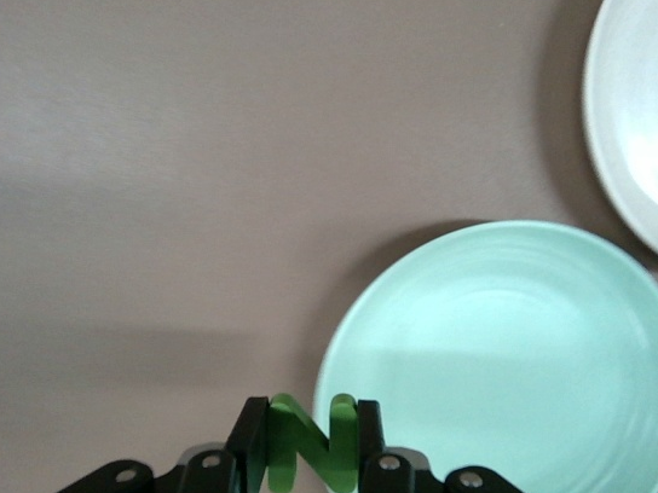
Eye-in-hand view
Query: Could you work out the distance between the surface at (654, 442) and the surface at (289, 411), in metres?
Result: 0.224 m
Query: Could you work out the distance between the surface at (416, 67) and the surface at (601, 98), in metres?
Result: 0.095 m
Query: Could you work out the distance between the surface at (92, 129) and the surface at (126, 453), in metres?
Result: 0.174 m
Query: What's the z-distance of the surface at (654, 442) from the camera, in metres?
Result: 0.247 m
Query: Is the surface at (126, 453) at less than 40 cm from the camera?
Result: Yes
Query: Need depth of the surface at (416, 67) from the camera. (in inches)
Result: 9.5 in
